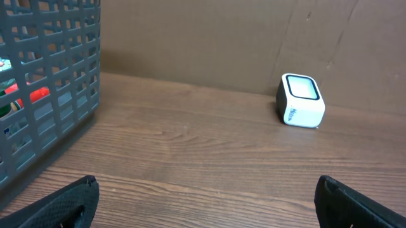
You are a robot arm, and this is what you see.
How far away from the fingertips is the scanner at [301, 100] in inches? 17.4 in
